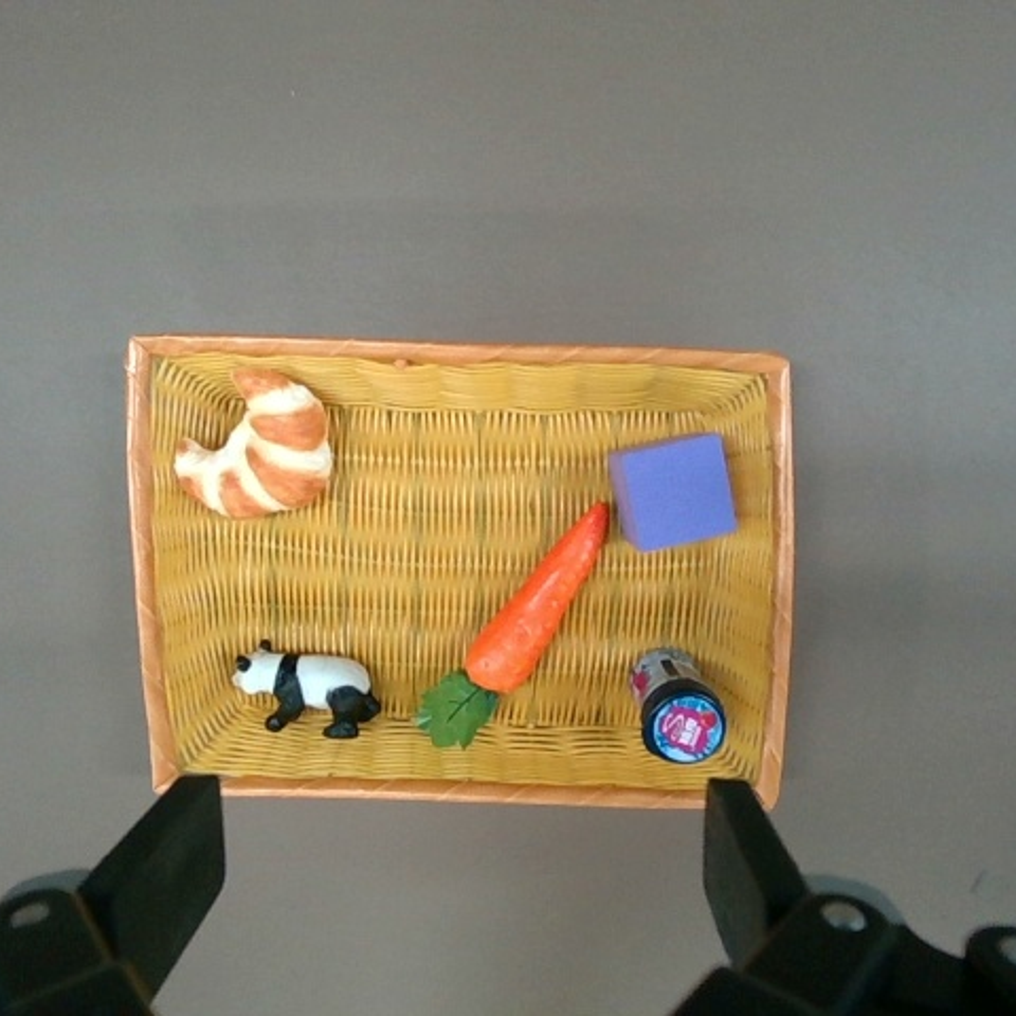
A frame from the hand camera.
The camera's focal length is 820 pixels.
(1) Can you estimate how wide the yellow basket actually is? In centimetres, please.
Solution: 27.5 cm
